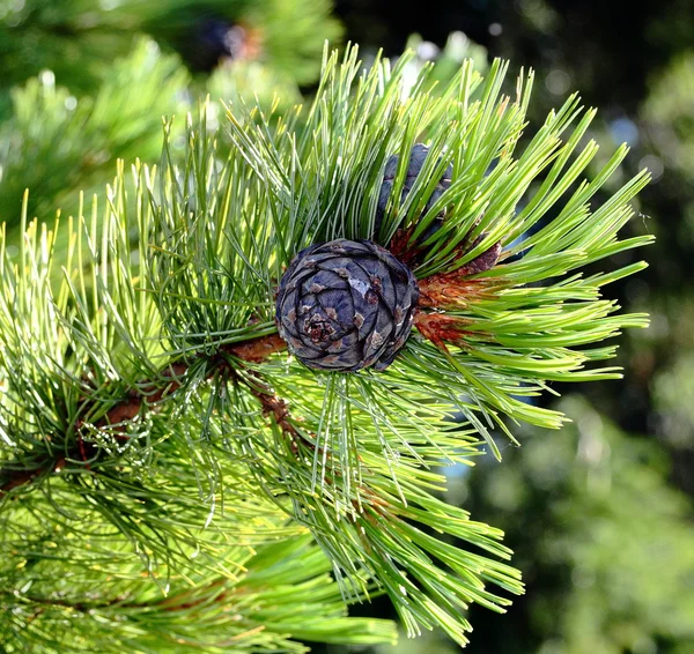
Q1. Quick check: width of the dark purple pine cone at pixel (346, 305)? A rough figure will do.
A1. 0.05 m

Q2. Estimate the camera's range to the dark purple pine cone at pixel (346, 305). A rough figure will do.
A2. The camera is 0.47 m from the dark purple pine cone at pixel (346, 305).

